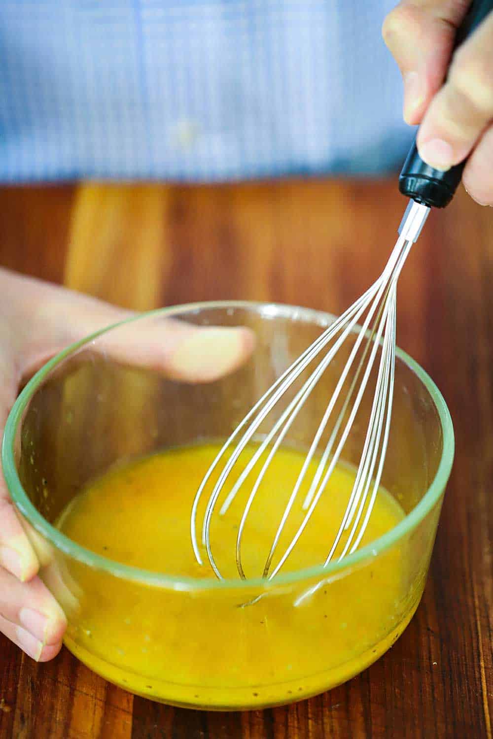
The yellow liquid dressing at (220, 619) — how wide is it in reality? 10.3 cm
So how far is the yellow liquid dressing at (220, 619) from the stainless steel whisk wire at (376, 422)? 9.7 cm
